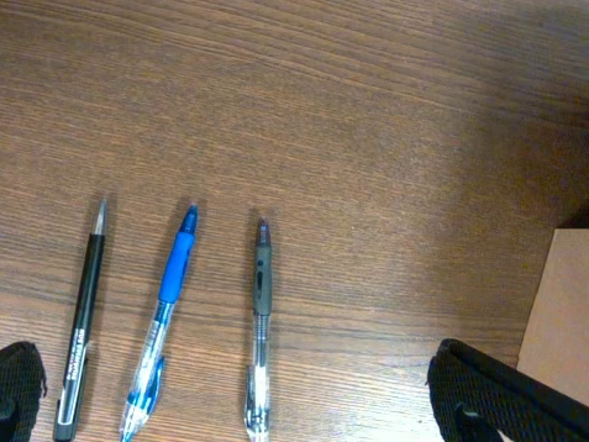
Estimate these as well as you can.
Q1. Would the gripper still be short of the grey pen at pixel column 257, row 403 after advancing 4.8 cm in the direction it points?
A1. yes

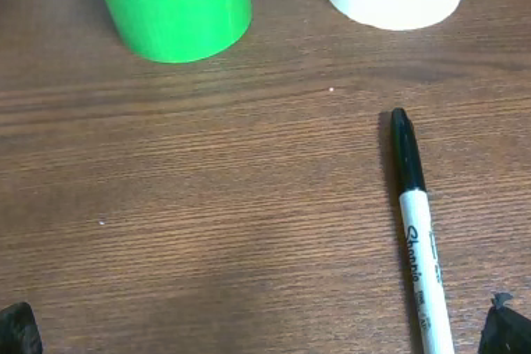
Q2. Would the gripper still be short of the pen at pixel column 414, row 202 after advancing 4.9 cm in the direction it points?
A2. yes

